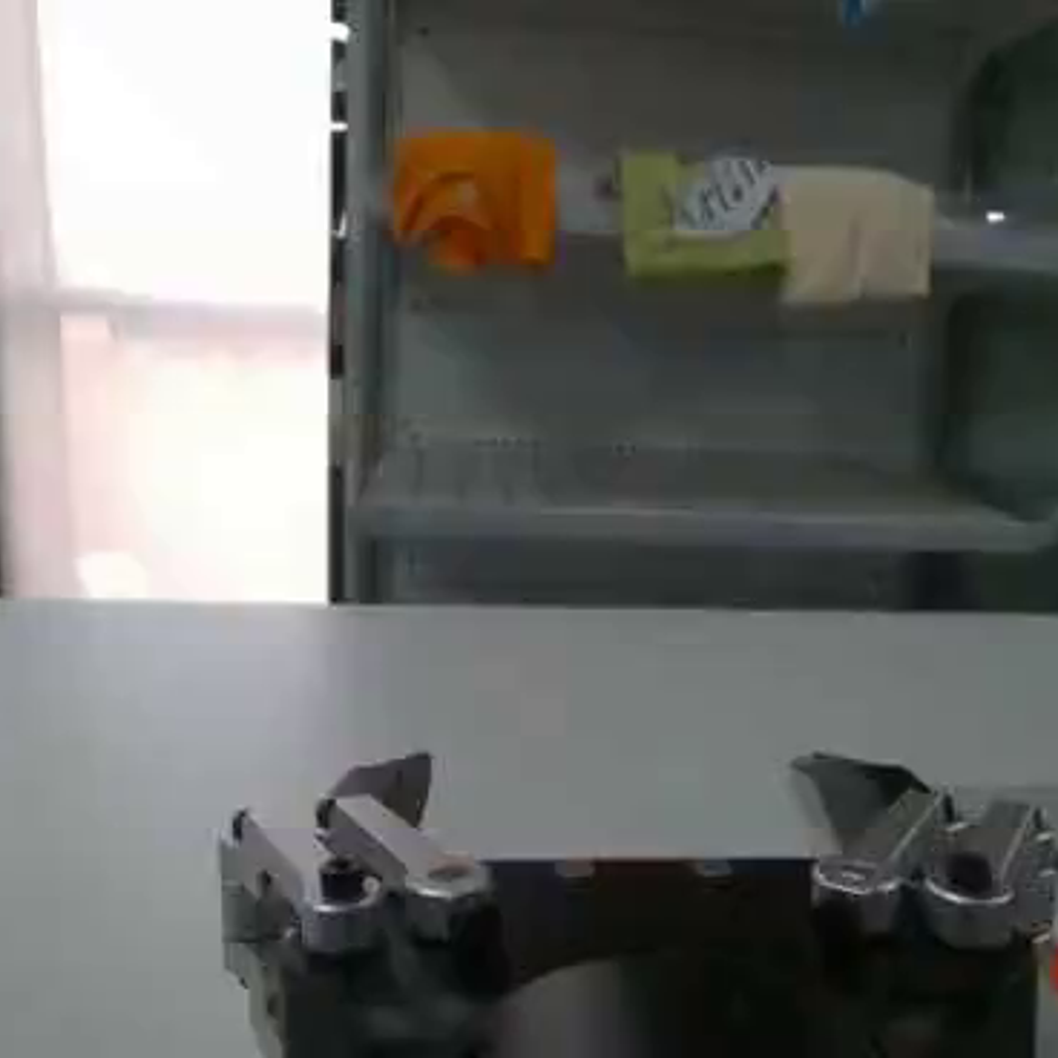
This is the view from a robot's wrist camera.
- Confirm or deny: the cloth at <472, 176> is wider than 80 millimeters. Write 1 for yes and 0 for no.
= 1
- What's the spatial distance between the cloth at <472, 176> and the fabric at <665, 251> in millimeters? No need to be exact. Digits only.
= 233
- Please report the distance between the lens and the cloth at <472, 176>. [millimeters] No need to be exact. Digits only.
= 1048
